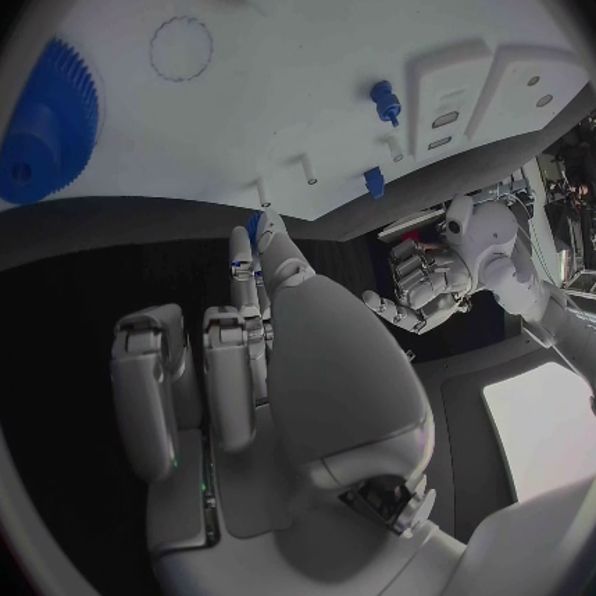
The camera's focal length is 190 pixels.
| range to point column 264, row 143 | 0.105 meters. |
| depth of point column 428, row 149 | 0.136 meters. |
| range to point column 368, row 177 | 0.182 meters. |
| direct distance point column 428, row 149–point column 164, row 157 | 0.222 meters. |
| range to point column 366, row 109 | 0.093 meters. |
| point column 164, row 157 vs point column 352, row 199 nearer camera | Point column 164, row 157. |
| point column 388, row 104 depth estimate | 0.075 meters. |
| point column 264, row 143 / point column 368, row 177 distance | 0.130 meters. |
